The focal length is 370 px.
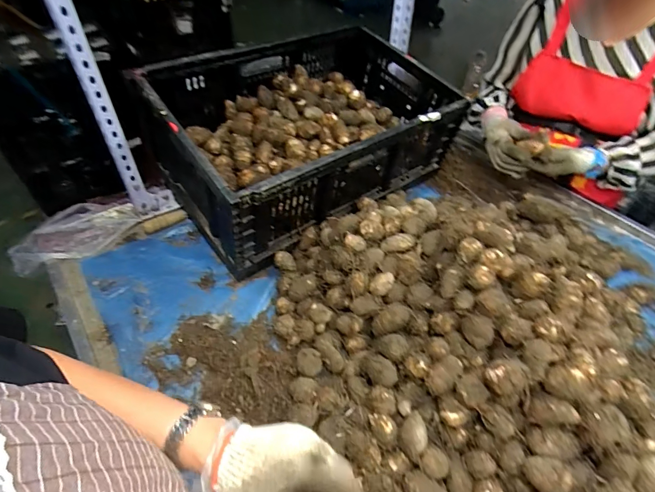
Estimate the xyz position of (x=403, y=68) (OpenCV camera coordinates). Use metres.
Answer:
(0.198, -0.458, 0.957)

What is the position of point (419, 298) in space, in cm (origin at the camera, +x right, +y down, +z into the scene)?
(14.7, 8.4, 58.8)

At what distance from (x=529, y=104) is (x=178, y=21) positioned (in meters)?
1.525

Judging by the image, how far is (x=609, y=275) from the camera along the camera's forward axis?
27.94 inches

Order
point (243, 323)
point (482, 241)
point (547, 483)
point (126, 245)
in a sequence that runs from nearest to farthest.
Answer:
point (547, 483)
point (482, 241)
point (243, 323)
point (126, 245)

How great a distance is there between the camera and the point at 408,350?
544 millimetres

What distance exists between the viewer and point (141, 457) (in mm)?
282

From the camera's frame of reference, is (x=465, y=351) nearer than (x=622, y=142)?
Yes

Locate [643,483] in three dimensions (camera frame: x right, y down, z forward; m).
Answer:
(0.356, 0.267, 0.415)

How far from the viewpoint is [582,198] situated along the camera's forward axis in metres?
0.945

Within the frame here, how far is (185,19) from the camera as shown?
1.616 m

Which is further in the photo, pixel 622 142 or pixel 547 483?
pixel 622 142

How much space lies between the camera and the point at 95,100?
0.656 m

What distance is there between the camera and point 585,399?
0.448 m

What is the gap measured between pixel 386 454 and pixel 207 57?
0.839 metres

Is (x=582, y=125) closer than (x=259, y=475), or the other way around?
(x=259, y=475)

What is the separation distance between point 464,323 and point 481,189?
522 millimetres

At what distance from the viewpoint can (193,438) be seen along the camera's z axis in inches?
13.50

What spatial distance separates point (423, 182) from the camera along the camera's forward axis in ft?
3.132

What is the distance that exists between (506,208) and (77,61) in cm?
76.7

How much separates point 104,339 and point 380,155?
59.3cm

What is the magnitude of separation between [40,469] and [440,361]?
446 millimetres

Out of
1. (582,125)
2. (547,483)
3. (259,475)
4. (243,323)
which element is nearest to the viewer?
(259,475)
